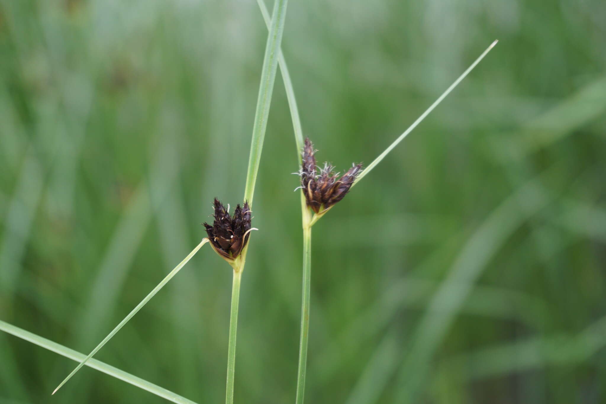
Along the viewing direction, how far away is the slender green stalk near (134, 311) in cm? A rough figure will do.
around 18 cm
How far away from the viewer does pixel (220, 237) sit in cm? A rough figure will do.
around 19 cm
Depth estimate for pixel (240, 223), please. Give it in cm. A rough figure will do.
around 19 cm
